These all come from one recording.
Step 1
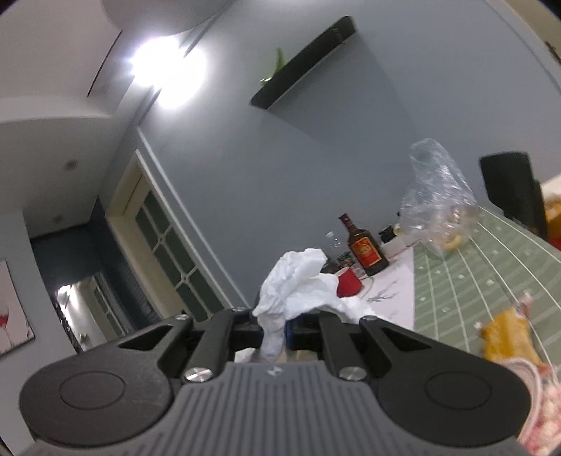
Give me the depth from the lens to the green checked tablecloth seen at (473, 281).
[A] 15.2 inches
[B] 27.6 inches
A
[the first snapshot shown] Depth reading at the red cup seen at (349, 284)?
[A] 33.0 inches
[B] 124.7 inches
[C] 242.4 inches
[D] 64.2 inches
A
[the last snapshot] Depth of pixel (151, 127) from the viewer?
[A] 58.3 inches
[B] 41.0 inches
A
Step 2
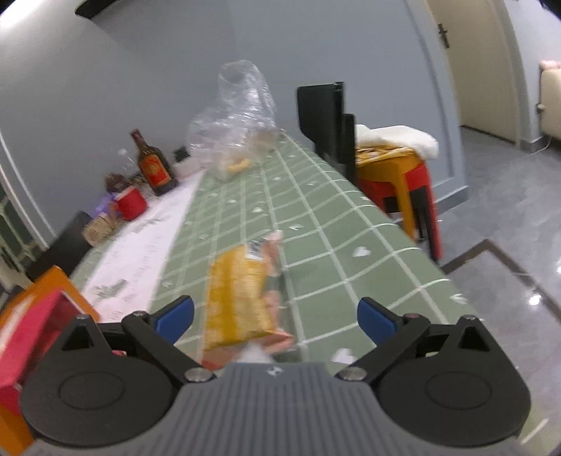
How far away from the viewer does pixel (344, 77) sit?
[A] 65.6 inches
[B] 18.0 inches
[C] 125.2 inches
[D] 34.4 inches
D
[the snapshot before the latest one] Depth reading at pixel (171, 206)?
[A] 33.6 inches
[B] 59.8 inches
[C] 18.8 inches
B
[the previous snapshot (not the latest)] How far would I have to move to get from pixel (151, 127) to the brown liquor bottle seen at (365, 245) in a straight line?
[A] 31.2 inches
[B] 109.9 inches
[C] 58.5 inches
C
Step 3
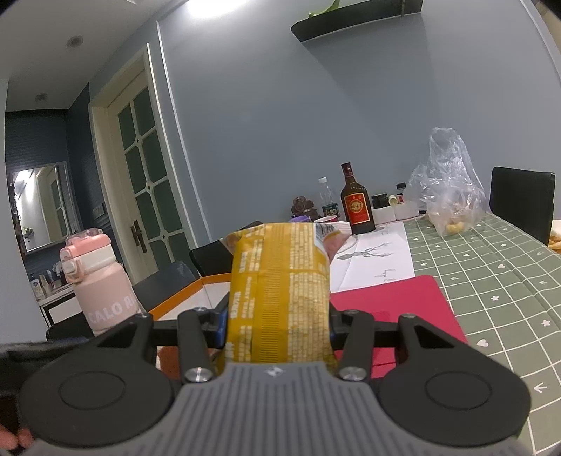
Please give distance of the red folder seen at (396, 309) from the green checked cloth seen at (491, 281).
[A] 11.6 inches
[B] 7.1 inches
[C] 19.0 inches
A
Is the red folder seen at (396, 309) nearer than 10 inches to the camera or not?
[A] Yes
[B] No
A
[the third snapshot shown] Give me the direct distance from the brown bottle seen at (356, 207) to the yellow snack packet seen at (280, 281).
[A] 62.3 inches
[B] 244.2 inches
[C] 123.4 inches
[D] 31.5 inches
D
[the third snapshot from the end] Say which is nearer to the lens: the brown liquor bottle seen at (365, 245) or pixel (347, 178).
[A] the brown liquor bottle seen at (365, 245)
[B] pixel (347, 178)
A
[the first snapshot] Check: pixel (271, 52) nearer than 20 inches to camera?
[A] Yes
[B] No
B
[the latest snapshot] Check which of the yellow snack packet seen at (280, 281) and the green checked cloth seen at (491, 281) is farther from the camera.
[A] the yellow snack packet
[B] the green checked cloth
B
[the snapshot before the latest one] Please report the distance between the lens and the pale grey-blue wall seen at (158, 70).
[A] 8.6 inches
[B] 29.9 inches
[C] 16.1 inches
B
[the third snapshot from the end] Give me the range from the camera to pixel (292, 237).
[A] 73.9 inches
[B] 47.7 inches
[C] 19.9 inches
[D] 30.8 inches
B
